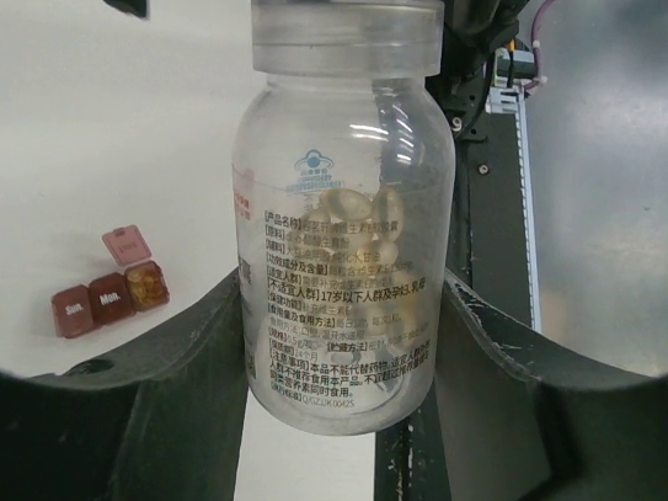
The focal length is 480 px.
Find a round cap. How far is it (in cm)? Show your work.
Pixel: (310, 35)
Opposite edges: (253, 32), (441, 38)
Apparent size = sqrt((441 - 253)^2 + (38 - 32)^2) = 188 px
True size ≈ 3.7 cm
Depth = focal length * true size / apparent size = 480 * 3.7 / 188 = 9.4 cm
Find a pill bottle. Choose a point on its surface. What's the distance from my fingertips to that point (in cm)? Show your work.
Where the fingertips would meet: pixel (345, 275), depth ≈ 14.9 cm
Pill bottle: pixel (342, 153), depth ≈ 9.3 cm
Forward = object depth - fingertip depth = 9.3 - 14.9 = -5.6 cm
Right of the fingertips ≈ 0.0 cm
Down from the fingertips ≈ -3.0 cm
Straight-line distance = sqrt(forward^2 + right^2 + down^2) = sqrt((-5.6)^2 + 0.0^2 + (-3.0)^2) = 6.4 cm
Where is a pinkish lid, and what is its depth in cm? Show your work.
Pixel: (127, 245)
Opposite edges: (111, 253), (143, 237)
Apparent size = sqrt((143 - 111)^2 + (253 - 237)^2) = 36 px
True size ≈ 2.8 cm
Depth = focal length * true size / apparent size = 480 * 2.8 / 36 = 37.3 cm
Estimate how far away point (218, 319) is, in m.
0.105
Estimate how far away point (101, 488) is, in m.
0.062
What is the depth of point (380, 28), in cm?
8.6
